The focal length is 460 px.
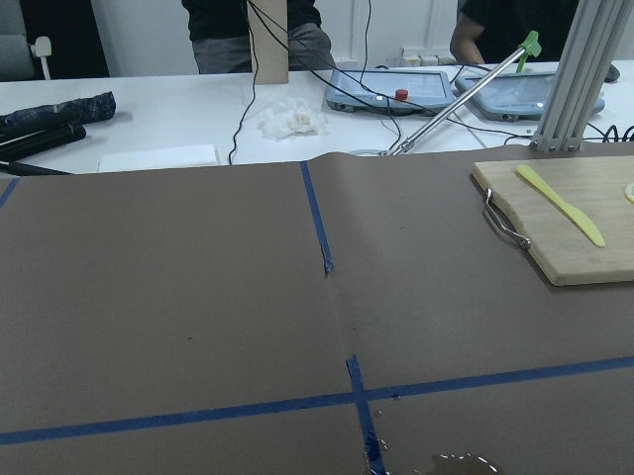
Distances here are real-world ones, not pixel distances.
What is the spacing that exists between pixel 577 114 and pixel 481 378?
0.473 metres

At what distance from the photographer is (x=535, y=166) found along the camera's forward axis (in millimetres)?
642

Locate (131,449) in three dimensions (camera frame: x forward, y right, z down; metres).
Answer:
(0.344, -0.139, 0.157)

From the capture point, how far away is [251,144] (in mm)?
944

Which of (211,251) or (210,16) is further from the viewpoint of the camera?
(210,16)

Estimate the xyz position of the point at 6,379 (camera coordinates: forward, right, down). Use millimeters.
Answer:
(390, -265, 119)

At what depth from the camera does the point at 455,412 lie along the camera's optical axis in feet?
1.219

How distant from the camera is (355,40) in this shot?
8.046 ft

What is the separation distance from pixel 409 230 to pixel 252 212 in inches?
7.79

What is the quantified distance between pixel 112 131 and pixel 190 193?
1.604 feet

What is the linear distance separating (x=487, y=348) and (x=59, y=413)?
36.8cm

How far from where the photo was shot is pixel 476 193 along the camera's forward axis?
62.3 centimetres

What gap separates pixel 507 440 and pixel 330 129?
771 mm

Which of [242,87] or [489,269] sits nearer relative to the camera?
[489,269]

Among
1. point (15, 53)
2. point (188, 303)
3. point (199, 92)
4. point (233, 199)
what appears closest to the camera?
point (188, 303)

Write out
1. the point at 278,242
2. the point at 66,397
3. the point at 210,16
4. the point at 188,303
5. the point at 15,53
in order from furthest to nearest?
the point at 15,53 > the point at 210,16 > the point at 278,242 > the point at 188,303 > the point at 66,397

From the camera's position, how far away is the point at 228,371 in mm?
400

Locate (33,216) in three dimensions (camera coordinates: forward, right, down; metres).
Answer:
(0.574, -0.355, -0.030)

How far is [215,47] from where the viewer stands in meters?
1.366

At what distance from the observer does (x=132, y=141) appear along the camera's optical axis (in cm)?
95.3

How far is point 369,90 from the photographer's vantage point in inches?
43.12

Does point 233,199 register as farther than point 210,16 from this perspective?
No

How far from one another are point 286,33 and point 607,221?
876 mm
